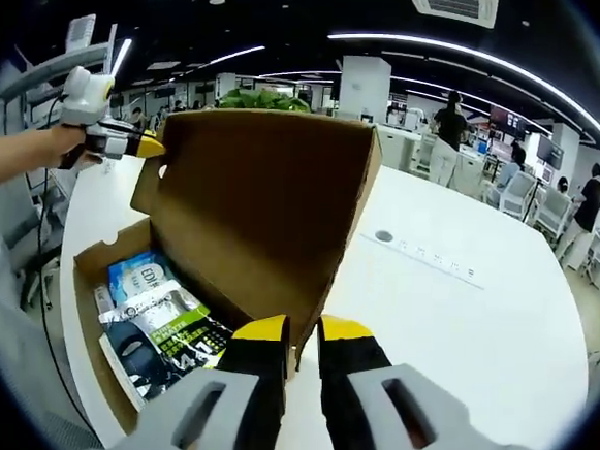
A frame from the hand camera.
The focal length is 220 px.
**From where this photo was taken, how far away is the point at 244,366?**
approximately 65 mm

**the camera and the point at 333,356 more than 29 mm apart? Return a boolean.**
true

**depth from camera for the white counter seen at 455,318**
approximately 252 mm

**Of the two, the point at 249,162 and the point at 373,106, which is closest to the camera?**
the point at 249,162

